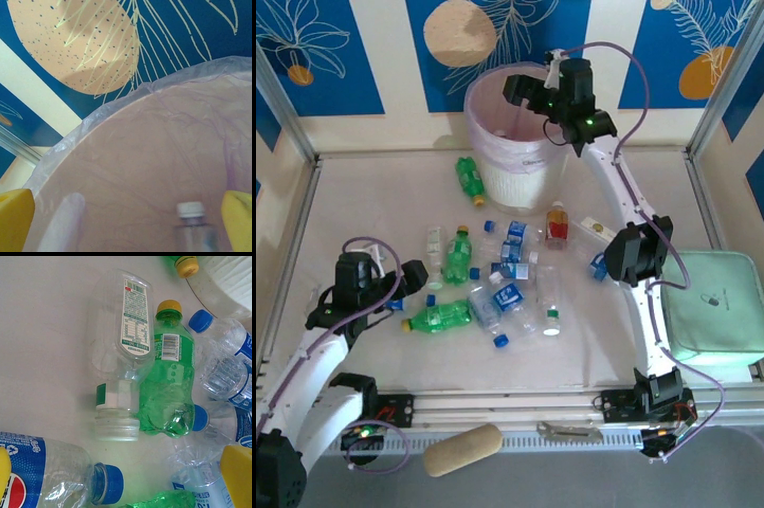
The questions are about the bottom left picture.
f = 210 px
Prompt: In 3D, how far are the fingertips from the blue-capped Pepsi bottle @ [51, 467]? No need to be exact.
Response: about 0.07 m

